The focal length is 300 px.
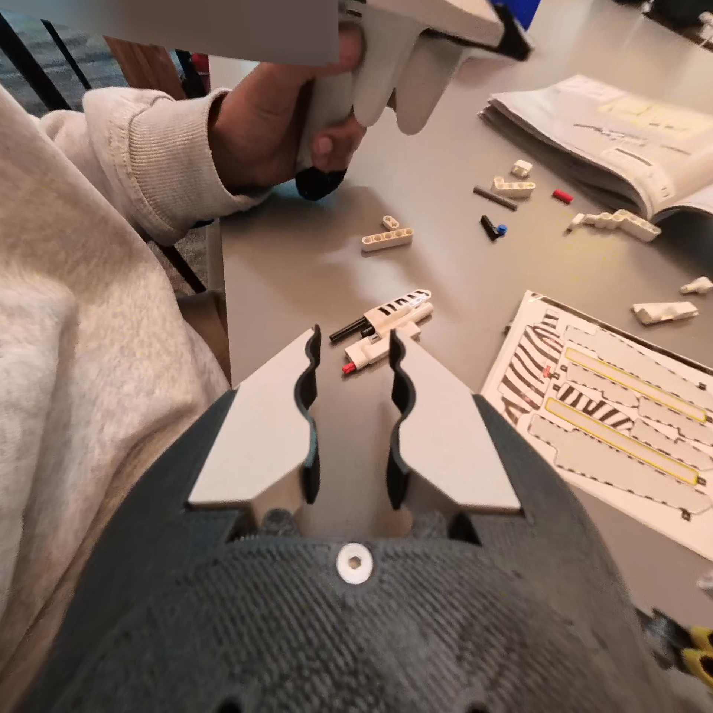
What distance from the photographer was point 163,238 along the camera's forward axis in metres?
0.247

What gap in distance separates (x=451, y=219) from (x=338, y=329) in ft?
0.440

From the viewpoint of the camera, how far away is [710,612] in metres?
0.126

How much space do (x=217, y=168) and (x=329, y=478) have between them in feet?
0.763

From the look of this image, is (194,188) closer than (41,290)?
No

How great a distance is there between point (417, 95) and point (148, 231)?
21.9cm

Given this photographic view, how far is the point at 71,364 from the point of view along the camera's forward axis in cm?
13.7

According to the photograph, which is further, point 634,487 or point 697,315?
point 697,315

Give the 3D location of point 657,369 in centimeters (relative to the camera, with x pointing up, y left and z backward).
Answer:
(-0.8, -17.6, -17.5)

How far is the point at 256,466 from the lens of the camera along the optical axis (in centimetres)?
7.0

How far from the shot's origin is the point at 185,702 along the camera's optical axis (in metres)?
0.037

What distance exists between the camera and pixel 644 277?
0.208 m

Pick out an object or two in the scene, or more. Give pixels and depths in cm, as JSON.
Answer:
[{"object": "white straight beam", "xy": [387, 239], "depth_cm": 22.0}, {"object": "zebra-striped sticker sheet", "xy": [602, 416], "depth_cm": 16.4}]

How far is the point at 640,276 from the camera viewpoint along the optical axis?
208mm

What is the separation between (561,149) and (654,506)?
0.889 feet

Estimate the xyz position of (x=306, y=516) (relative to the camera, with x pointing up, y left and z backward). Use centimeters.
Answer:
(-7.9, 2.4, -14.7)

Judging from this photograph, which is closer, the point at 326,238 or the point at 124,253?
the point at 124,253

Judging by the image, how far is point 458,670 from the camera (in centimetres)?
3.9
